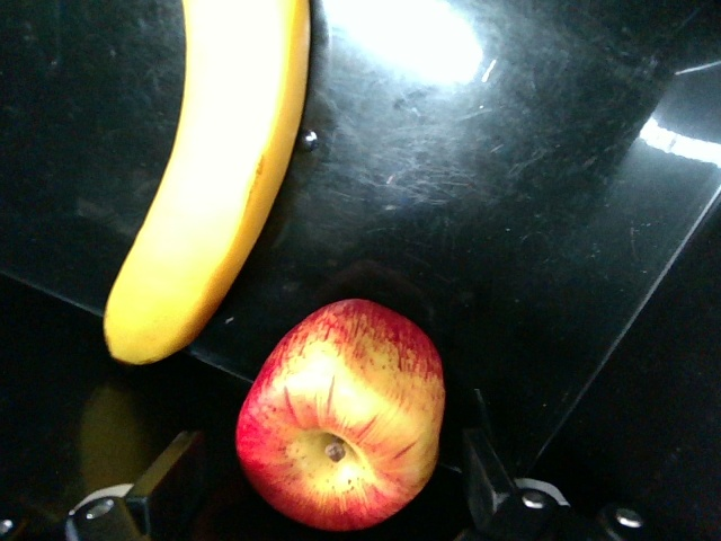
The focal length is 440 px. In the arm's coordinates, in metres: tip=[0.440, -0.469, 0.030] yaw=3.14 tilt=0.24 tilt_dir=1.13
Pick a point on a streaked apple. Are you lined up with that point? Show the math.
Streaked apple: pixel (338, 434)
Going straight down, the gripper lands at: (336, 440)
Offset right in the image: about 0.006 m
Offset up in the image: about 0.022 m
Image right, in the arm's axes = (cos(yaw), sin(yaw)) = (cos(3.14), sin(3.14)) = (-1.000, 0.002)
Image up, in the arm's axes = (-sin(yaw), cos(yaw)) = (-0.002, -1.000)
Move = offset right * image right + offset up * image up = 0.006 * (-1.000, 0.002) + 0.022 * (-0.002, -1.000) = (-0.006, -0.022) m
Goal = tip + move = (0.440, -0.469) + (-0.006, -0.022) = (0.434, -0.491) m
Length of the move = sqrt((-0.006)^2 + (-0.022)^2) = 0.023 m
Lined up (within 0.02 m)? 0.023 >= 0.02, so no
